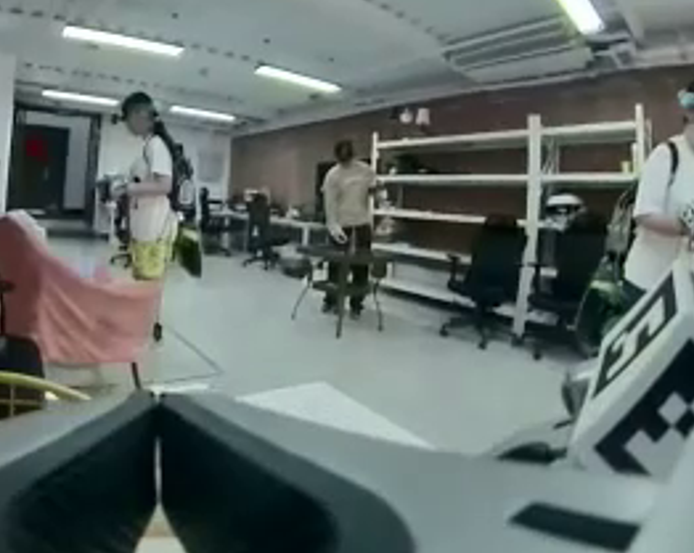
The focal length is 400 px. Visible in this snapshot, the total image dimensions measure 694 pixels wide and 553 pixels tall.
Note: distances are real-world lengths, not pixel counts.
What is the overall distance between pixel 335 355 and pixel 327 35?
3183 mm

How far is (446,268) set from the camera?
195.41 inches

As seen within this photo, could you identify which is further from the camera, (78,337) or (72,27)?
(72,27)

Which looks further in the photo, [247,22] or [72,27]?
[247,22]

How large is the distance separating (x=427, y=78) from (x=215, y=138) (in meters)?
3.009

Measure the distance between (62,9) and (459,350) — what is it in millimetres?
4746

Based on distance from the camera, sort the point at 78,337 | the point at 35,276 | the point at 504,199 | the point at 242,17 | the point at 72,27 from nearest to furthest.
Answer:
1. the point at 35,276
2. the point at 78,337
3. the point at 72,27
4. the point at 242,17
5. the point at 504,199

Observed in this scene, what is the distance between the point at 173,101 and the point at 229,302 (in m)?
2.852

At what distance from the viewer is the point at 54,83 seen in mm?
3491

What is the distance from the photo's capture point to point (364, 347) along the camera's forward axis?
124.40 inches

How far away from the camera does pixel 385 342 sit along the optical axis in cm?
339.2

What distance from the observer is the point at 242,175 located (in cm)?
564.3

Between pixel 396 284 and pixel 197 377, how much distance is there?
3403 mm

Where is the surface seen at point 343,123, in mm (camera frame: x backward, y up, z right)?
(-5258, 2012, 37)

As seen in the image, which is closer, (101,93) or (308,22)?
(308,22)

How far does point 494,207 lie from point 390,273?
1545mm

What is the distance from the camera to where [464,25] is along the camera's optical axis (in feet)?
12.296

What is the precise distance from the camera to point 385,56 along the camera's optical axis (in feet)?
14.655

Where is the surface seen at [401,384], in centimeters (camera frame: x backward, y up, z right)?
(-263.2, -66.0, 34.6)

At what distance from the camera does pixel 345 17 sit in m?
3.175

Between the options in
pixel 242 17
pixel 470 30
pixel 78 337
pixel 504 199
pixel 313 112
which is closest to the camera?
pixel 78 337

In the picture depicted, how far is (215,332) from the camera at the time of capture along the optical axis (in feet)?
9.326

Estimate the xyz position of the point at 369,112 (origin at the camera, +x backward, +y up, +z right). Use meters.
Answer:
(-5.160, 2.090, 0.390)
